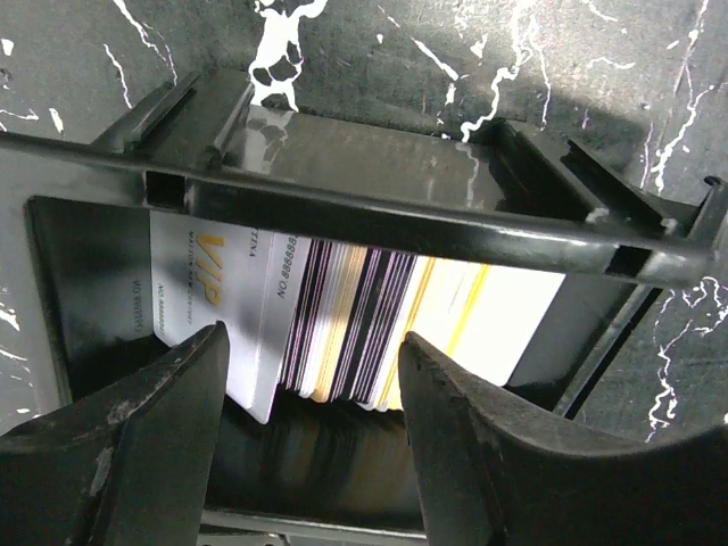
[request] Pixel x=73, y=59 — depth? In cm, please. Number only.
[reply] 14.3
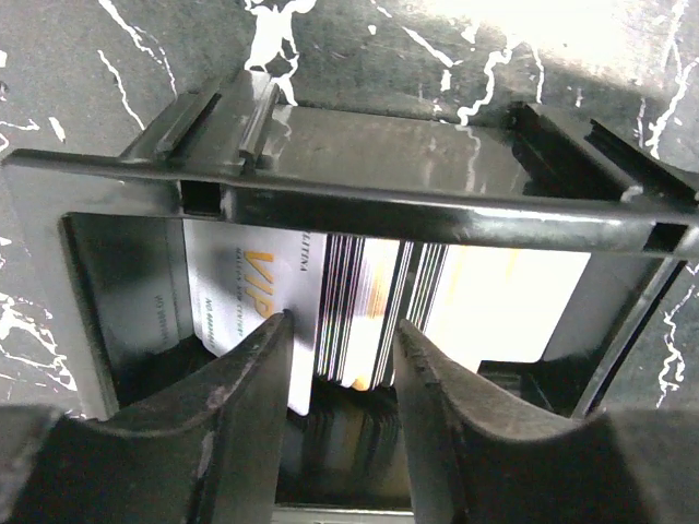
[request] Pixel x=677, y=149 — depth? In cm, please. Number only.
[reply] 16.4
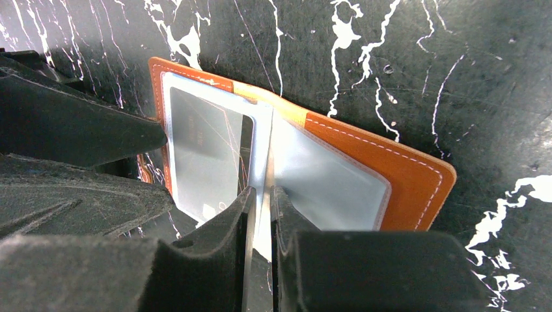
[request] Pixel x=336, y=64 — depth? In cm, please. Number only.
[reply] 10.8
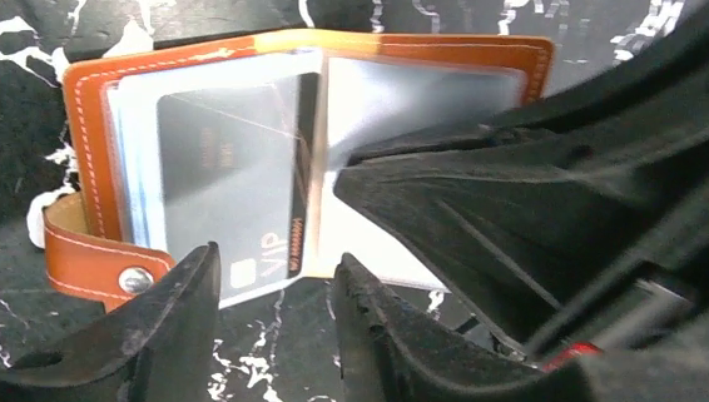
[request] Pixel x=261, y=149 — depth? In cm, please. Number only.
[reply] 17.6
